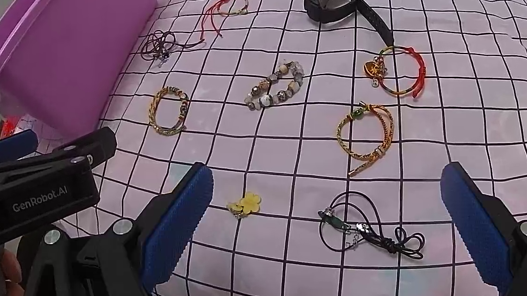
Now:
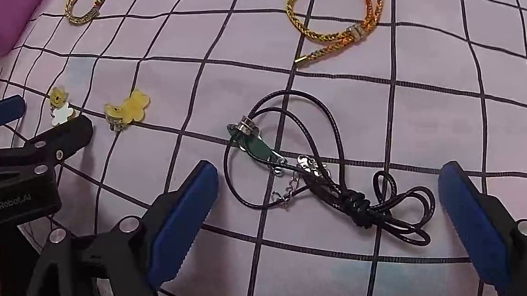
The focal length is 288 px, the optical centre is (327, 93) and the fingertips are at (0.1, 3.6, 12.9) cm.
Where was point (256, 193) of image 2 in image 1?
[337, 244]
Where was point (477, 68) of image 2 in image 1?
[450, 161]
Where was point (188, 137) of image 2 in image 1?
[294, 219]
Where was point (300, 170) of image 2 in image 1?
[359, 230]
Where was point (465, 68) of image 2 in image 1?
[443, 163]
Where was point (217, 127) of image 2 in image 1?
[310, 213]
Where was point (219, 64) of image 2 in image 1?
[304, 177]
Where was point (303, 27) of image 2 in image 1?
[349, 150]
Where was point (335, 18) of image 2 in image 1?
[366, 140]
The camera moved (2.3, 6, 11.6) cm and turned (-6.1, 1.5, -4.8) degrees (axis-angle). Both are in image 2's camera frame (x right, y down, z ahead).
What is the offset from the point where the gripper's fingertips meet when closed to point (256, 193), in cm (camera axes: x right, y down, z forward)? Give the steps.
Match in image 1: (337, 244)
Lens distortion: too large to triangulate
Depth by eye ≈ 11.2 cm
Right of the camera ≈ -3.0 cm
Down from the camera ≈ 4.2 cm
Offset = (right, down, depth) − fingertips = (-3.0, 4.2, 11.2) − (0.1, 3.6, 12.9) = (-3.1, 0.6, -1.7) cm
Would closing now pinch that exact spot? maybe
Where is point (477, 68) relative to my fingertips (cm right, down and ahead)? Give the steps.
Match in image 1: (450, 161)
Lens distortion: too large to triangulate
Depth by eye ≈ 14.1 cm
Right of the camera ≈ 8.1 cm
Down from the camera ≈ -1.4 cm
Offset = (right, down, depth) − fingertips = (8.1, -1.4, 14.1) − (0.1, 3.6, 12.9) = (8.0, -5.0, 1.2) cm
Would closing now pinch that exact spot? no
